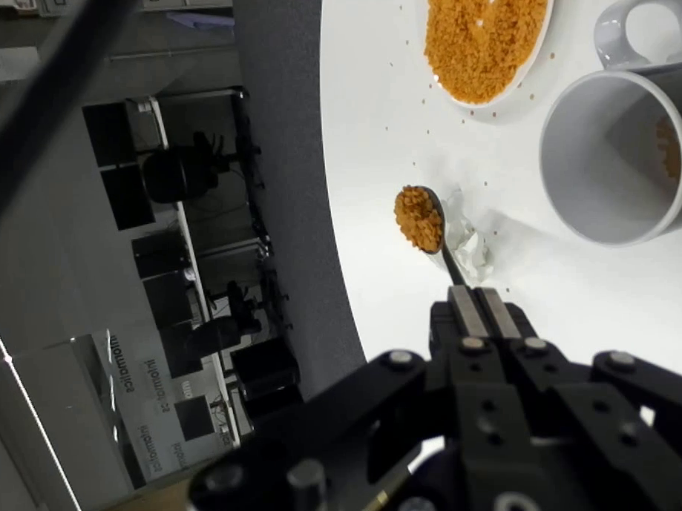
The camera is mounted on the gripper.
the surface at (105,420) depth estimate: 5.38 meters
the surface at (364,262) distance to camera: 0.84 meters
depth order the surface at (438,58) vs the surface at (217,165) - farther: the surface at (217,165)
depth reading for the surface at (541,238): 0.44 meters
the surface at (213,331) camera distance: 4.83 meters
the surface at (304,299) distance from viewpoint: 4.19 meters
